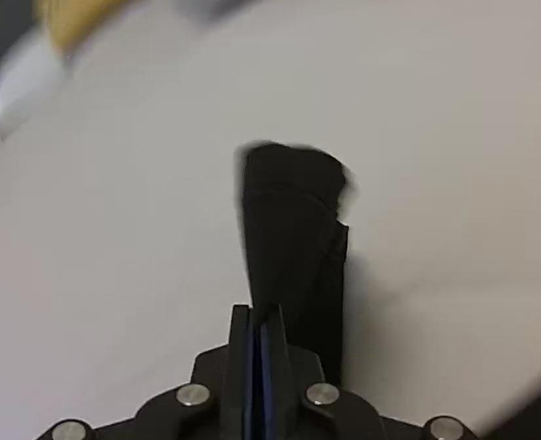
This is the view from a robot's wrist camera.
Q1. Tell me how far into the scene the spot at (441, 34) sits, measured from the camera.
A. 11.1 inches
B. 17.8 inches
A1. B

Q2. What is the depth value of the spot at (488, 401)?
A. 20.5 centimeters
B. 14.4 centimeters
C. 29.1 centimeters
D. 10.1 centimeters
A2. A

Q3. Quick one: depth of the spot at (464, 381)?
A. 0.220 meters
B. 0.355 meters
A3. A

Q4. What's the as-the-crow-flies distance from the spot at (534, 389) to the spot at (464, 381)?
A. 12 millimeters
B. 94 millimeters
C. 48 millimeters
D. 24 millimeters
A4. C

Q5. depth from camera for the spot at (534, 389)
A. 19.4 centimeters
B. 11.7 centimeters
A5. A

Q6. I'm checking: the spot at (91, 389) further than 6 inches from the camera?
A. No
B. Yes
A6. B

